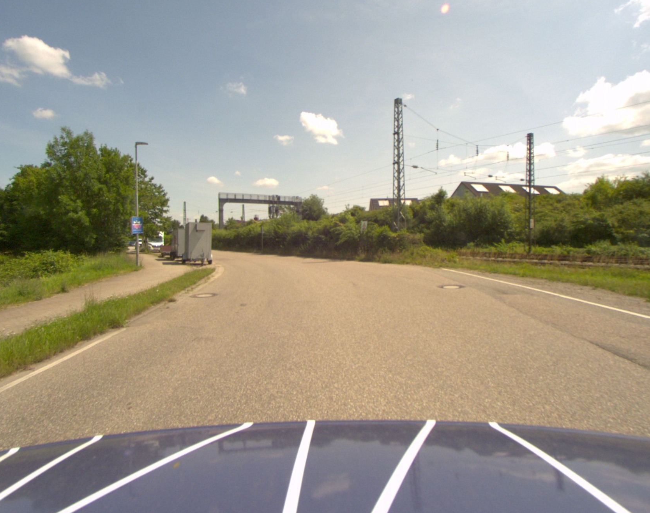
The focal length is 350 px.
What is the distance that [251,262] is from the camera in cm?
2480

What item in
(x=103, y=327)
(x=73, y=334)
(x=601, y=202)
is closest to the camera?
(x=73, y=334)

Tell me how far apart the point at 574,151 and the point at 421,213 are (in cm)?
2825

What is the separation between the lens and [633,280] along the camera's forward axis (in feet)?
44.9

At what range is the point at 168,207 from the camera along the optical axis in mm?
38749

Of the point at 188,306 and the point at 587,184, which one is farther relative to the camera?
the point at 587,184

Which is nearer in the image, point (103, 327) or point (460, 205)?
point (103, 327)

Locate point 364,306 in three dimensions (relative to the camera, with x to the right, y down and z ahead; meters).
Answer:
(0.91, 1.19, 8.55)

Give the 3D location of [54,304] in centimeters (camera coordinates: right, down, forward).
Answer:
(-776, 137, 988)

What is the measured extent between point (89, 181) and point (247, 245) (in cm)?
1917

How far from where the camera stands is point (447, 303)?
28.4 feet

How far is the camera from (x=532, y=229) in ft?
121

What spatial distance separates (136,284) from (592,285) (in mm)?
15658

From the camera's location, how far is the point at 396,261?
19.6 metres

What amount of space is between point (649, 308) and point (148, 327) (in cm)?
1071

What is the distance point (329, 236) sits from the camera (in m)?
26.6

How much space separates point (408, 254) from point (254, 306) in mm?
12260

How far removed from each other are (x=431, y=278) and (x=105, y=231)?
1062 inches

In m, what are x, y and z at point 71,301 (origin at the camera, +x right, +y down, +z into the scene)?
(-7.45, 1.32, 10.15)

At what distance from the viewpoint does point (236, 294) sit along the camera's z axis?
442 inches

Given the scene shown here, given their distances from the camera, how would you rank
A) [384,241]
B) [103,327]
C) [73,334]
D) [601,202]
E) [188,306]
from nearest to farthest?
1. [73,334]
2. [103,327]
3. [188,306]
4. [384,241]
5. [601,202]

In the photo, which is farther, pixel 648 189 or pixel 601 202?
pixel 601 202

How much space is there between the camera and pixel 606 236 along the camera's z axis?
3090cm
